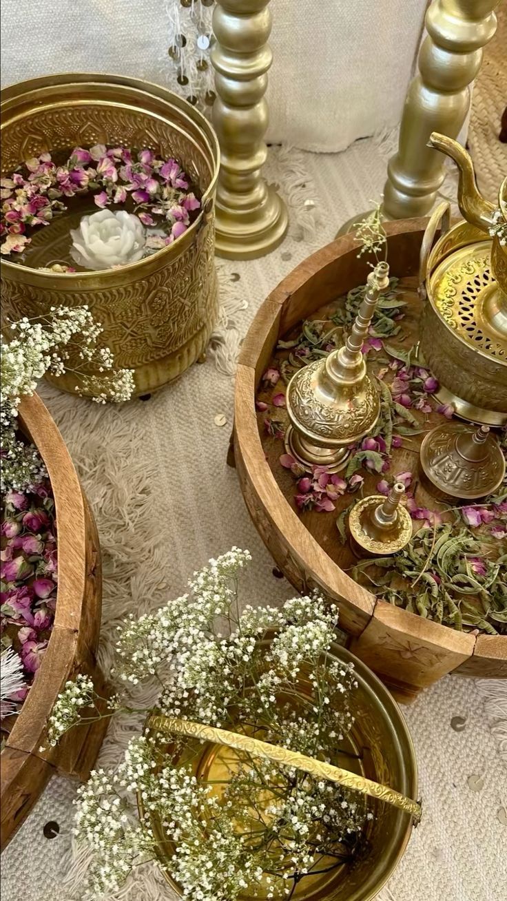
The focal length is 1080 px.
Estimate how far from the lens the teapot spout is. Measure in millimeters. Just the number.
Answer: 1167
